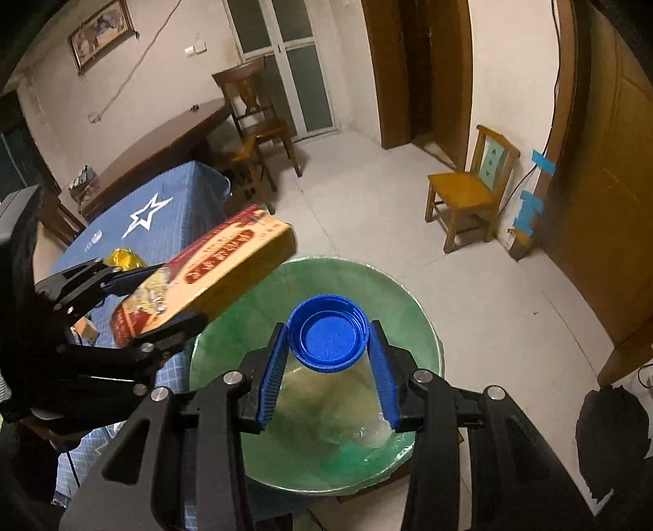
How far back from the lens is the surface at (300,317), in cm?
I'd say 12.4 cm.

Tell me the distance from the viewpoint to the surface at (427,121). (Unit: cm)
Roughly 171.0 cm.

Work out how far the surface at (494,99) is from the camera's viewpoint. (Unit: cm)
Around 66.5 cm.

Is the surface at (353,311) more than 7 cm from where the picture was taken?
Yes

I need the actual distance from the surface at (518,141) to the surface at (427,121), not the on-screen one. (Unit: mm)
~1272 mm

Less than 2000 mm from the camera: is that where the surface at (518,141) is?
Yes

